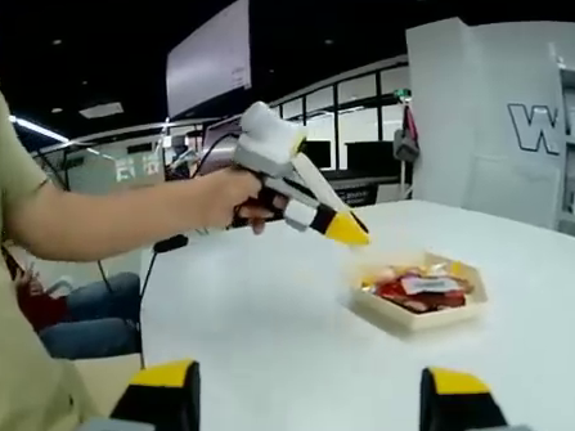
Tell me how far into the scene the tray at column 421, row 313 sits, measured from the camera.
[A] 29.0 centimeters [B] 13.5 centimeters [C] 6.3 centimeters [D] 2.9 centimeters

[A]

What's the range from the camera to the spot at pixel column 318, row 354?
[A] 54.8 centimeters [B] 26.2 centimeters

[B]

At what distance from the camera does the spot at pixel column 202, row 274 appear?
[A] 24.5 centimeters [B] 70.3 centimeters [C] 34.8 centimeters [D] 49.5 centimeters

[D]

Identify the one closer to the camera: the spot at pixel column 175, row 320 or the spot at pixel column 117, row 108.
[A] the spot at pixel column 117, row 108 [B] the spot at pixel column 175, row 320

[B]

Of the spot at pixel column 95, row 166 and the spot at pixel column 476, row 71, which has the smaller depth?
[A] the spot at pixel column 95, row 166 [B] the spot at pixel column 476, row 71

[B]

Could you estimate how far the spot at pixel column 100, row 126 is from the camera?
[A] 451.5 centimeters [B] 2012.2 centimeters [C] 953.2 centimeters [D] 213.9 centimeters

[A]

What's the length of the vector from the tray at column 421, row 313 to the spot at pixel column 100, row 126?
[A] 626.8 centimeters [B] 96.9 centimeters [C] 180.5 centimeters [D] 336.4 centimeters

[A]

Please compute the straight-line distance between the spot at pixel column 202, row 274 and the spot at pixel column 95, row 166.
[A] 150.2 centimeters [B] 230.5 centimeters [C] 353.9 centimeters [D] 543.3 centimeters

[D]

